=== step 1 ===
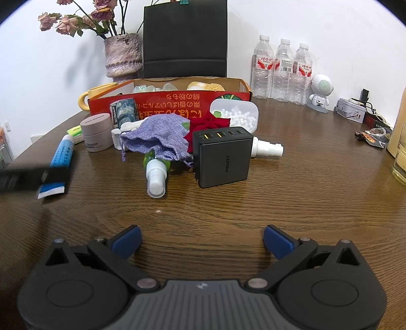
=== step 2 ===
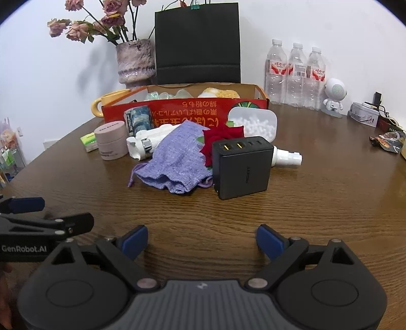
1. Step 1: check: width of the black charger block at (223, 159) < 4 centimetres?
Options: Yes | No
No
